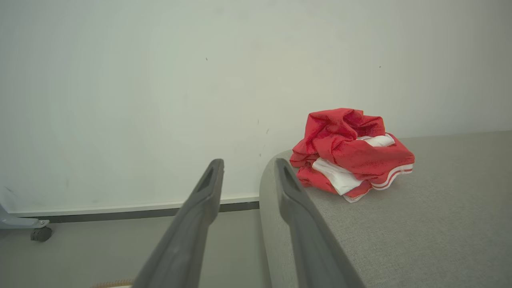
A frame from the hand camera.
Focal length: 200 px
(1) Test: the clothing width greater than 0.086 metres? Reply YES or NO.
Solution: YES
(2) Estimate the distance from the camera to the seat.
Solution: about 0.262 metres
